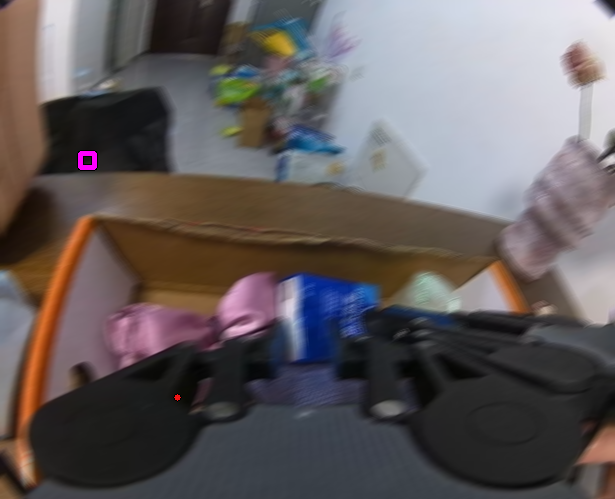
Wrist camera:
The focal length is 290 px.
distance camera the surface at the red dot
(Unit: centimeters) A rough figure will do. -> 6 centimetres
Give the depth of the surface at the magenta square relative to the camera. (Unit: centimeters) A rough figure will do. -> 66 centimetres
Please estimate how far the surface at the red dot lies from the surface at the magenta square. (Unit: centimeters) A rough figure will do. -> 94 centimetres
